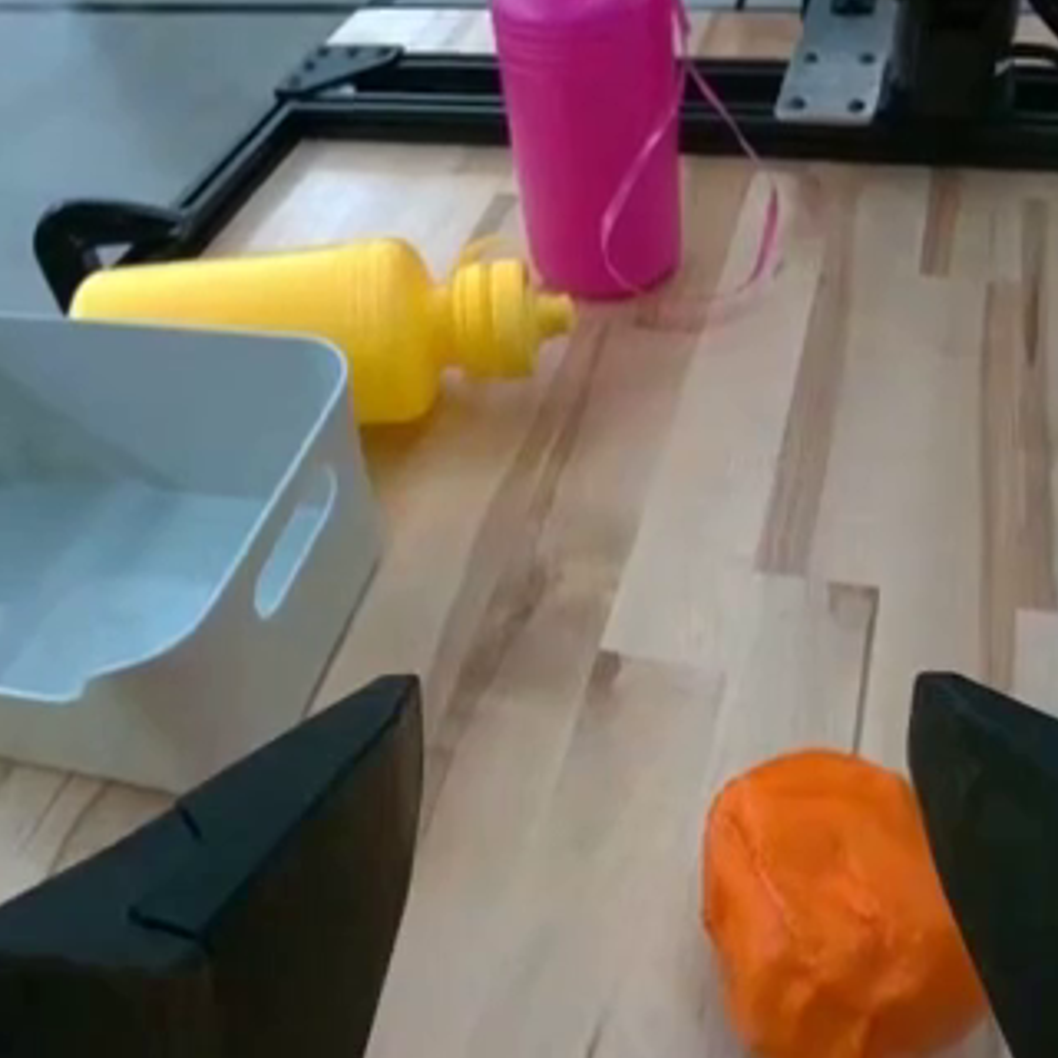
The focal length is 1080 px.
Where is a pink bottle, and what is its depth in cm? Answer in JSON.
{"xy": [583, 14], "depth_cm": 39.7}
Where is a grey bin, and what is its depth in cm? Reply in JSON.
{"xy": [31, 543], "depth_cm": 41.6}
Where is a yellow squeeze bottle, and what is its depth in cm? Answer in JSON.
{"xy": [355, 295], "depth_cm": 40.6}
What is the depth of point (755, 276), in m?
0.491
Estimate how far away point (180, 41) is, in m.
3.034
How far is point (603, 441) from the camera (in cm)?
42.7
